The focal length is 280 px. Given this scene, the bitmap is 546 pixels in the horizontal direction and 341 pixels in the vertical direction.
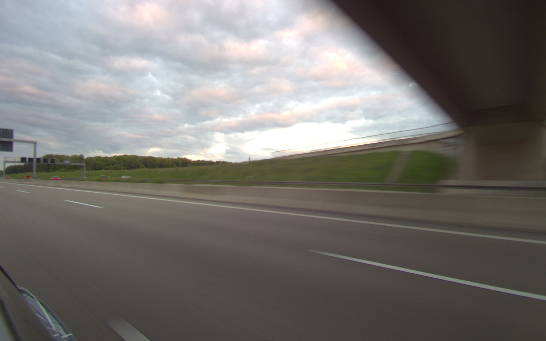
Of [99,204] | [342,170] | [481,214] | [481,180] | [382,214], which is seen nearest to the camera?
[481,214]

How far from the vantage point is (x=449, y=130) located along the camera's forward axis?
31.9 meters

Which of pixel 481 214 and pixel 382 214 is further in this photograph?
pixel 382 214

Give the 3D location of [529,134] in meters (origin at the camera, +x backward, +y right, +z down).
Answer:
(-21.67, 19.93, -2.57)

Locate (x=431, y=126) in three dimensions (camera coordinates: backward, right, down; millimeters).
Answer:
(-33845, 19395, -4986)

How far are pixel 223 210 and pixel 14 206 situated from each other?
37.8 ft

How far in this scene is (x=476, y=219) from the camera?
25.0ft

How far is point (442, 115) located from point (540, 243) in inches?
734

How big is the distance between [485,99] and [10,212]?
2601cm

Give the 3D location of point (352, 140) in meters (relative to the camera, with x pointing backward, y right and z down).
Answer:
(-40.20, 11.87, -3.96)

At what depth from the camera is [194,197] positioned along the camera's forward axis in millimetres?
16394

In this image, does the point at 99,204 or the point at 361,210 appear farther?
the point at 99,204

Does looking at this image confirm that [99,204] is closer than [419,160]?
Yes

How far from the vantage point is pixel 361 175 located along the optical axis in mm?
33776

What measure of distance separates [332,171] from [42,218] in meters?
32.2

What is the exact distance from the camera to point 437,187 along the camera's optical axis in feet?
78.7

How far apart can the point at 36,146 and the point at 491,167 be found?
6947 cm

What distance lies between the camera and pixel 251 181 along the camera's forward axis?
145 ft

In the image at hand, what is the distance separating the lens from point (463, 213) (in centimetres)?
791

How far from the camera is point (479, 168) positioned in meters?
25.8

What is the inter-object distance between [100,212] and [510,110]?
988 inches

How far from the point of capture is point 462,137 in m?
27.2

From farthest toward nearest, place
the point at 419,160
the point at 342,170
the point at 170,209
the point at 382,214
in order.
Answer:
the point at 342,170
the point at 419,160
the point at 170,209
the point at 382,214
